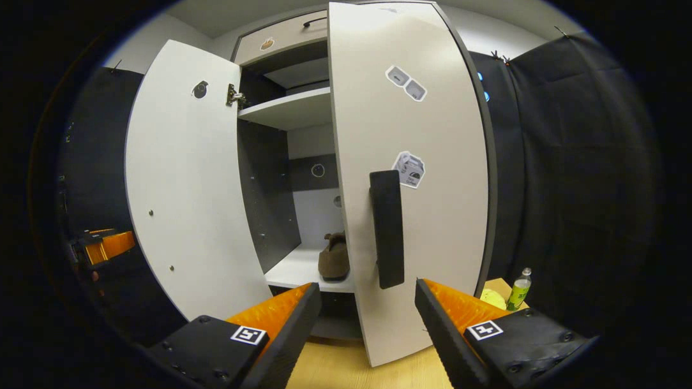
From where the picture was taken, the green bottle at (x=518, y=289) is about 16.9 inches away.
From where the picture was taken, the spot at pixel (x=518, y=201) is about 33.0 inches away.
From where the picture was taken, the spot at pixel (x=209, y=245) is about 11.3 inches away.
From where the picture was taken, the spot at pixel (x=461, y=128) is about 11.1 inches away.
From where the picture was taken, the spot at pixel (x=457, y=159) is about 11.4 inches away.
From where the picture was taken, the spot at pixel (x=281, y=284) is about 16.6 inches away.
